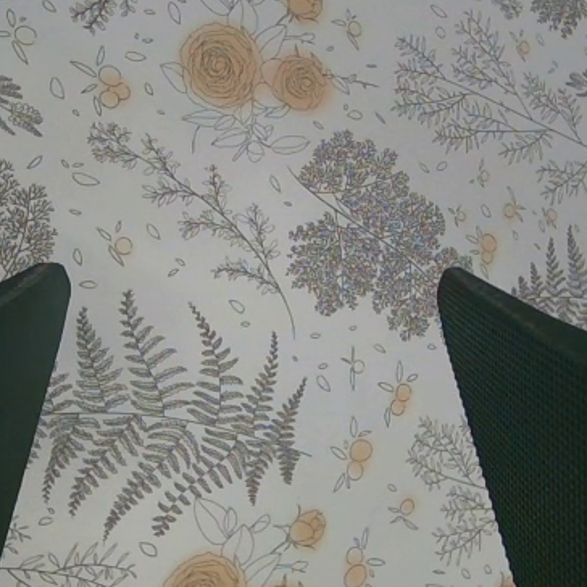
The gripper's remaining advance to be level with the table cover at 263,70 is 15.7 centimetres.
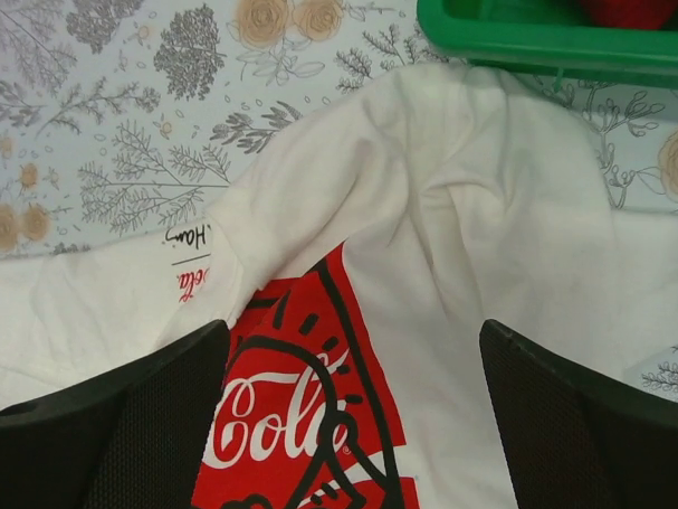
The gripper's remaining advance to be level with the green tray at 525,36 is 10.0 centimetres.
